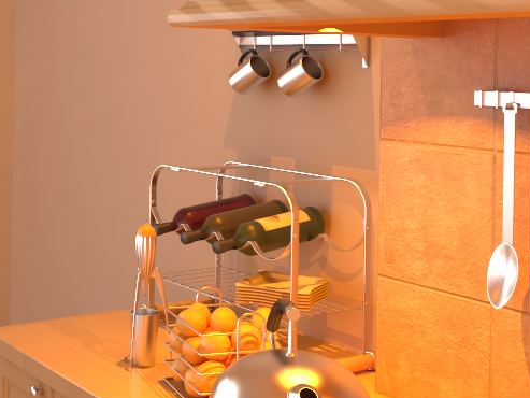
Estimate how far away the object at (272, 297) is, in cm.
200.2
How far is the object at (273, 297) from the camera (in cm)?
200.2
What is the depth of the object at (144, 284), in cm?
195.6
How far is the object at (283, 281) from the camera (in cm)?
200.2
